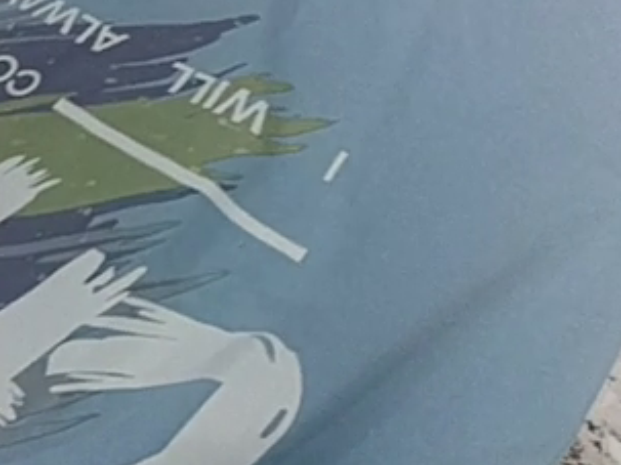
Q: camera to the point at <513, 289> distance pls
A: 213 millimeters
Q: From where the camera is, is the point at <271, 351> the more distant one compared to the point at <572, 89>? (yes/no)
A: no
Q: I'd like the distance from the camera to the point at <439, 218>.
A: 220 millimeters
